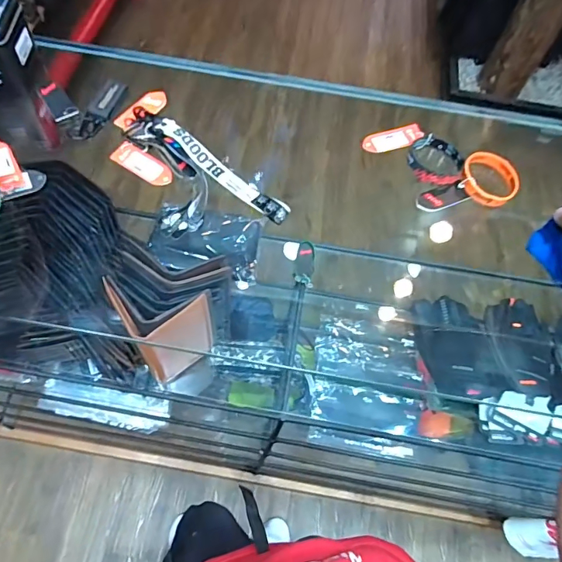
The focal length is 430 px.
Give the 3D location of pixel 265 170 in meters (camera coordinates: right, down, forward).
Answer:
(-0.085, -0.507, 2.128)

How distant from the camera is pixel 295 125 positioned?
225.8 centimetres

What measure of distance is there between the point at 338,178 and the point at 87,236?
1.589m

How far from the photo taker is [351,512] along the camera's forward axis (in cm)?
136.7

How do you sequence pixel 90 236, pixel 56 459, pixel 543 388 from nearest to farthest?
pixel 90 236 < pixel 543 388 < pixel 56 459

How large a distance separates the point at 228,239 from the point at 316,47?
2.040 meters

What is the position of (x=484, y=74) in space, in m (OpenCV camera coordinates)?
(0.977, -0.989, 2.329)

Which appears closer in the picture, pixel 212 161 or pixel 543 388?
pixel 212 161

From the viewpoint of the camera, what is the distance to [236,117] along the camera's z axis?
2.156 meters

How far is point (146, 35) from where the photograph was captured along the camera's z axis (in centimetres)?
227.1

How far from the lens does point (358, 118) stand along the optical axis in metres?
2.334

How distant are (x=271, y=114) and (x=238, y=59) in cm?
46.3

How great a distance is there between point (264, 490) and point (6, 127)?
1.258 meters

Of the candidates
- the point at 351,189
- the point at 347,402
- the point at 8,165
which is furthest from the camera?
the point at 351,189

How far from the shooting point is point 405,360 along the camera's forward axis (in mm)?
1083

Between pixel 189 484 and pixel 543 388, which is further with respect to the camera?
pixel 189 484

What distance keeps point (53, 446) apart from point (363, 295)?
4.148 feet

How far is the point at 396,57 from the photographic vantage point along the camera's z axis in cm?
259.1

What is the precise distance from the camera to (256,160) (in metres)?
2.228

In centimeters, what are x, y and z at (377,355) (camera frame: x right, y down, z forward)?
(23.5, 19.2, 108.5)

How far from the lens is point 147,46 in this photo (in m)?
2.243

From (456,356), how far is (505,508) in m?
0.664

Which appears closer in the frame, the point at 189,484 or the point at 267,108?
the point at 189,484
